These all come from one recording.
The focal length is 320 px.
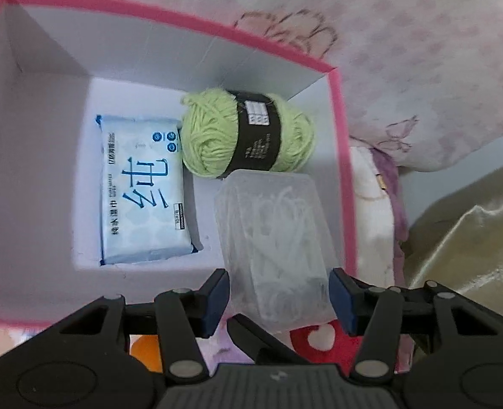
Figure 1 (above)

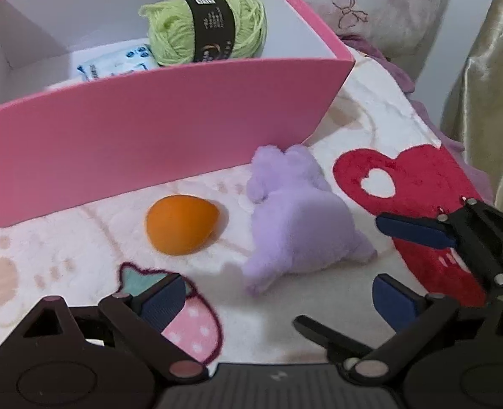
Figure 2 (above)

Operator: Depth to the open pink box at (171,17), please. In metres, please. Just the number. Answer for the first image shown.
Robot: 0.190
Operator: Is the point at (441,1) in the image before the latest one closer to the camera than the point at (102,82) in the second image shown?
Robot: Nope
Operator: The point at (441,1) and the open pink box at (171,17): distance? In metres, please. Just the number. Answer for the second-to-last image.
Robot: 0.216
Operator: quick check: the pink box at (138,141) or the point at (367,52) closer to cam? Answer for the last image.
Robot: pink box at (138,141)
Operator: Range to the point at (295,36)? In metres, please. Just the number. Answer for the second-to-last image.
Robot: 0.236
